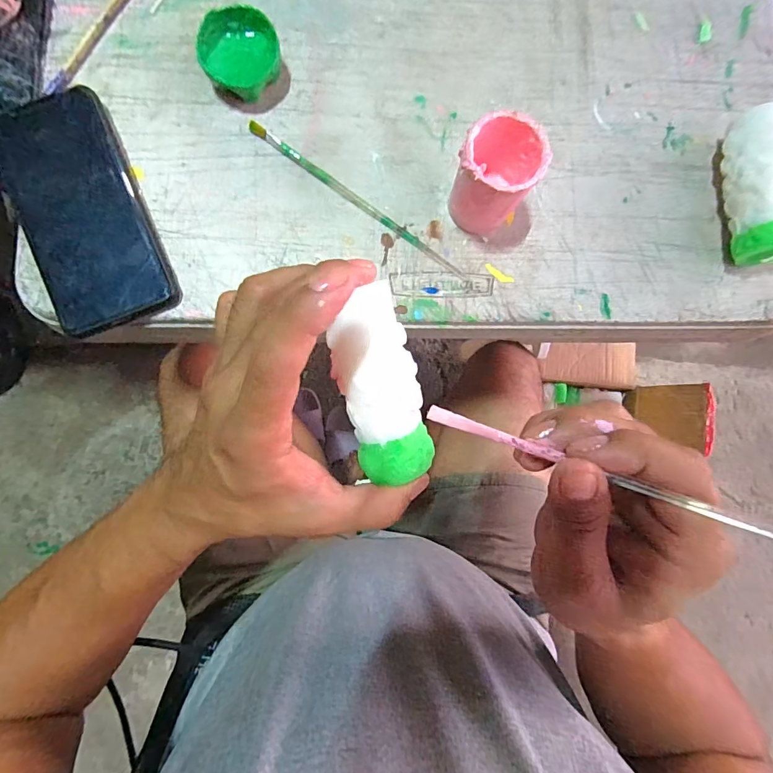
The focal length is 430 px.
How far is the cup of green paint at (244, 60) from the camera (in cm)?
30.0
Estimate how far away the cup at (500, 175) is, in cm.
28.3
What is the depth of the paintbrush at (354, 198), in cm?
30.7
